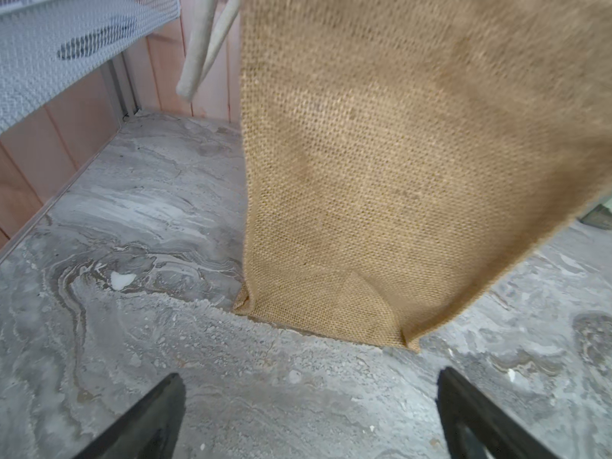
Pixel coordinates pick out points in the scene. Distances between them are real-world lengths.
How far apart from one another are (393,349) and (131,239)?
281mm

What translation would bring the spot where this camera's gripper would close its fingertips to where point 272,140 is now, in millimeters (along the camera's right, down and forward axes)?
(-19, -93, 34)

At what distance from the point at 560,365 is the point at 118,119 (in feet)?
2.129

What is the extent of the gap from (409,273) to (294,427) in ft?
0.444

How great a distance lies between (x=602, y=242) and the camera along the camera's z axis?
419mm

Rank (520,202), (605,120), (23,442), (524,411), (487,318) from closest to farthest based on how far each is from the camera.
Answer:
1. (605,120)
2. (520,202)
3. (23,442)
4. (524,411)
5. (487,318)

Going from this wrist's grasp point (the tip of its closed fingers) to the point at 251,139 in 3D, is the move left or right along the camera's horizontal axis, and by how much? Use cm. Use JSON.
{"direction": "left", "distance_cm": 2.9}

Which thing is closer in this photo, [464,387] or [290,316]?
[464,387]

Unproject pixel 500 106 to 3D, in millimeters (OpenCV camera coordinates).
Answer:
(84, -50, 110)

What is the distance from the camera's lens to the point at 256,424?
18.5 cm

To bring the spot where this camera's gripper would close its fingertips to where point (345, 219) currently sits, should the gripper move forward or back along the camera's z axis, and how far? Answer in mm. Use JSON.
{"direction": "forward", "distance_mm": 60}

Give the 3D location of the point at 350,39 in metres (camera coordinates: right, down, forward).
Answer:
(0.017, -0.069, 0.101)

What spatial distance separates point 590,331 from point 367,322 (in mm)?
290

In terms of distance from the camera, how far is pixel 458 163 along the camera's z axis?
0.128m

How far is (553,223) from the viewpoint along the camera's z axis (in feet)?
0.401

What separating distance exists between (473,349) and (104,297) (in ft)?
1.148

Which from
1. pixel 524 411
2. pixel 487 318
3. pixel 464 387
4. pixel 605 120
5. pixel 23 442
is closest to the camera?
pixel 464 387

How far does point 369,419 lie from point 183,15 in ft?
1.739

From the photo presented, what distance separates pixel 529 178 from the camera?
0.404 feet

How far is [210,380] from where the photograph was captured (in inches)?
7.82

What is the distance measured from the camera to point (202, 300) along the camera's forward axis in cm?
23.9

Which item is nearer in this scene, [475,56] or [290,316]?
[475,56]

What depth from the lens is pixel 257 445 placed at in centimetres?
17.8

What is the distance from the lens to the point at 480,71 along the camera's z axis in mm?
105

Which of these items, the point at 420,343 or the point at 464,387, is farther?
the point at 420,343

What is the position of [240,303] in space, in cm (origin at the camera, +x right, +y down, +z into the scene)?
(-6.0, 6.4, 23.6)

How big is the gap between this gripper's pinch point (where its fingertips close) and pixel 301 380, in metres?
0.132
